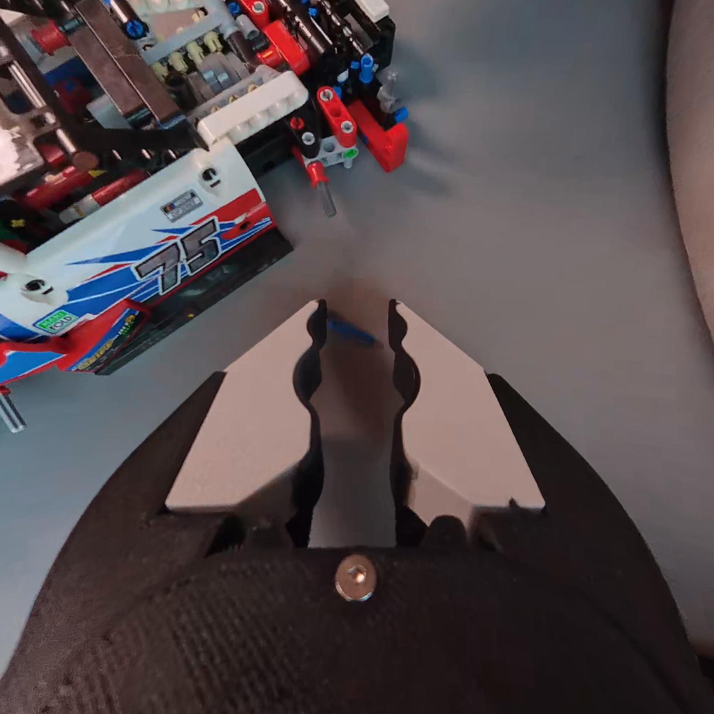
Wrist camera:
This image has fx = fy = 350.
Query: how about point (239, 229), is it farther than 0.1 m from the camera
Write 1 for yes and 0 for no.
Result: 1
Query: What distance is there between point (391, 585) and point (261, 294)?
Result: ~0.130 m
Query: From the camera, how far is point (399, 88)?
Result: ~0.163 m
